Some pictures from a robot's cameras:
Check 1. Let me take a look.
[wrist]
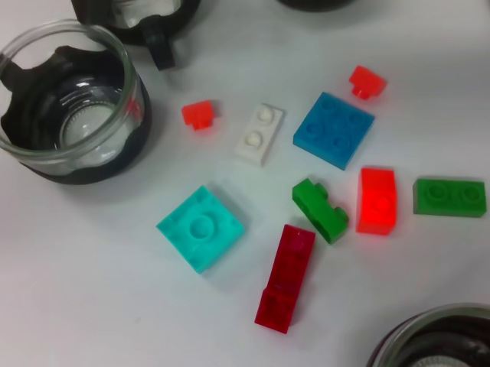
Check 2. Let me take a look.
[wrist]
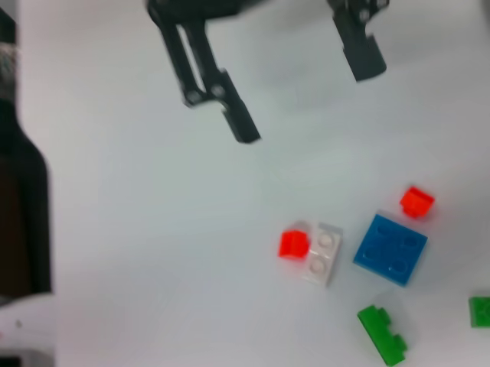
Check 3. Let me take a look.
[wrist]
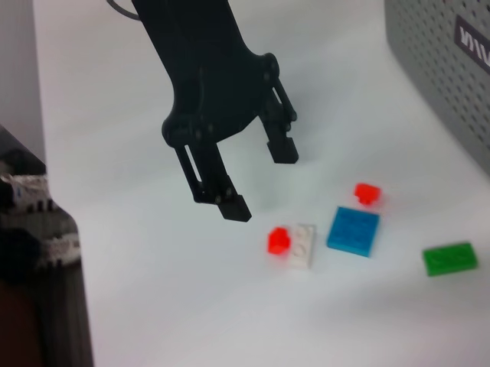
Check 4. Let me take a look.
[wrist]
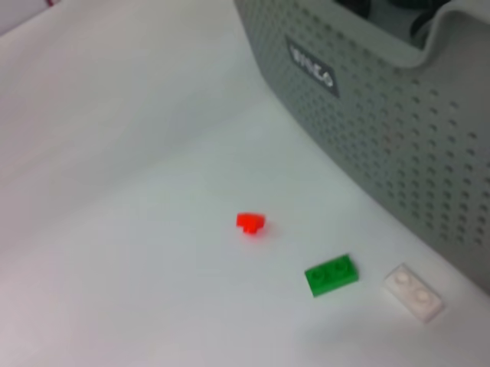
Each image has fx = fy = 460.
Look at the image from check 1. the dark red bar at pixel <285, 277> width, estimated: 0.015 m
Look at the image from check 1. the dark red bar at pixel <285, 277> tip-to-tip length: 0.048 m
